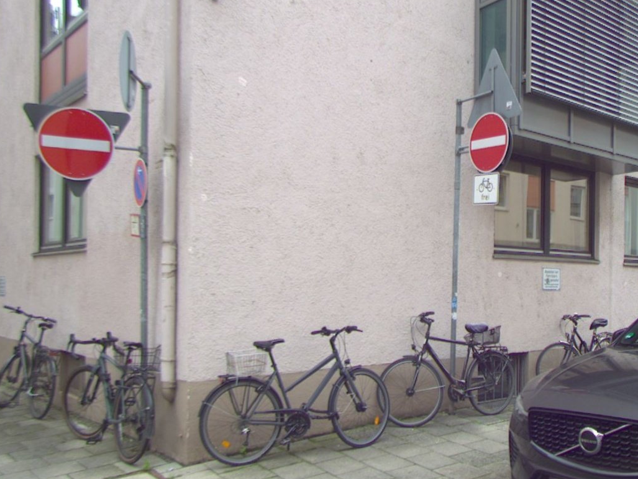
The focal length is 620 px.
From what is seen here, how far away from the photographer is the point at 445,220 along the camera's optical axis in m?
7.05

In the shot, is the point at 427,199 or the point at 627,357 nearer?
the point at 627,357

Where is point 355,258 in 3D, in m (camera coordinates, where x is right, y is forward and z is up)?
(0.39, 6.35, -0.19)

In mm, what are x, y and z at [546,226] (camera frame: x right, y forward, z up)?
(3083, 8045, 175)

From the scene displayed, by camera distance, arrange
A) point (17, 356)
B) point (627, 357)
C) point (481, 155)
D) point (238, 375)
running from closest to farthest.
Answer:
1. point (627, 357)
2. point (238, 375)
3. point (481, 155)
4. point (17, 356)

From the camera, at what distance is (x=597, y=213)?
8653 mm

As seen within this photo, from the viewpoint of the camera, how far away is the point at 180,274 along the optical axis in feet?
18.4

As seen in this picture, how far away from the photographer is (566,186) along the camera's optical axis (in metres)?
8.89

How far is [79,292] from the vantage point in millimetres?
7714

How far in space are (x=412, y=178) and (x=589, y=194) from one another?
358 cm

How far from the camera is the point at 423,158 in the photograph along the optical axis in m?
6.89

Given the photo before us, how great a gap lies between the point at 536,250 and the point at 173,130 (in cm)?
480

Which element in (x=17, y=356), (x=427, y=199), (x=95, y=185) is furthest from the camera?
(x=17, y=356)

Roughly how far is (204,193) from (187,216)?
24 cm

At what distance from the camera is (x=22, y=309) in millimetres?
8365

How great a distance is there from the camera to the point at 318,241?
6.15m

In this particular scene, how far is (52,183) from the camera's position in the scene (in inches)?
372

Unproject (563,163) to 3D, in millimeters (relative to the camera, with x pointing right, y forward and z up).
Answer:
(3417, 8320, 1031)

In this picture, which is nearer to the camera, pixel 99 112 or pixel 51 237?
pixel 99 112

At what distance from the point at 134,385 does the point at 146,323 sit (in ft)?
2.07

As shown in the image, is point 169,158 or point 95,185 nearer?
point 169,158

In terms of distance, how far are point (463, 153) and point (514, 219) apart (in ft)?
5.10

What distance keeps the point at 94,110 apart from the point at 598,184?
21.9 ft
